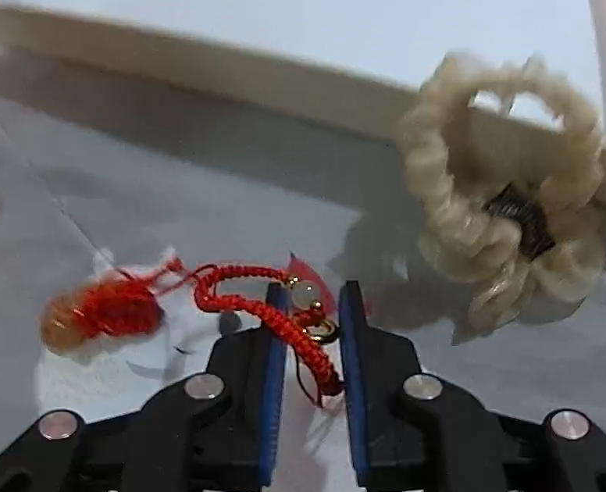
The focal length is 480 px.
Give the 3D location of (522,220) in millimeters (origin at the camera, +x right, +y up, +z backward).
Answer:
(71, 6, -145)

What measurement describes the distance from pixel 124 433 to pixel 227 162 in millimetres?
118

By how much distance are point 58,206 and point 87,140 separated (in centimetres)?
3.0

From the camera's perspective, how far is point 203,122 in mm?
180

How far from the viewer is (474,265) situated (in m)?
0.141

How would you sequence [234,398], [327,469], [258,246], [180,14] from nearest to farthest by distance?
[234,398], [327,469], [258,246], [180,14]

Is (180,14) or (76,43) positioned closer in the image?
(76,43)

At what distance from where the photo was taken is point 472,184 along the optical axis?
156 millimetres

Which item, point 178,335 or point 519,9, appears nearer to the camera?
point 178,335

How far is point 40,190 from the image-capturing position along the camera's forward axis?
0.169 meters

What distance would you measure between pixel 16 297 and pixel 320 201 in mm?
116

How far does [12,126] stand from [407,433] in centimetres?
19.9

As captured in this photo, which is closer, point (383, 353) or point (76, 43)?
point (383, 353)

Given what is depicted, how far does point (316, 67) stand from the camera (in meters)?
0.148

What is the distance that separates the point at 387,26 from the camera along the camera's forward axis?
20.0cm

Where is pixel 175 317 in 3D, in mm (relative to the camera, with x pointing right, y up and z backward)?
(-41, -24, -151)

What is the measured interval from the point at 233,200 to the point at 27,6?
127 mm

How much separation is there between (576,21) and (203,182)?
0.206 meters

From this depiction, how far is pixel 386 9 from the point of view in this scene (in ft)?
0.670

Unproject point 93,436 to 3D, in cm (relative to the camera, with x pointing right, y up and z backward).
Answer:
(-3.4, -3.2, -6.9)

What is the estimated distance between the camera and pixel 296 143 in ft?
0.575

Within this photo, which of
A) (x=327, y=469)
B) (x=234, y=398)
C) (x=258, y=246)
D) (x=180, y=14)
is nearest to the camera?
(x=234, y=398)

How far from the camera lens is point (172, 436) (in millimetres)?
66
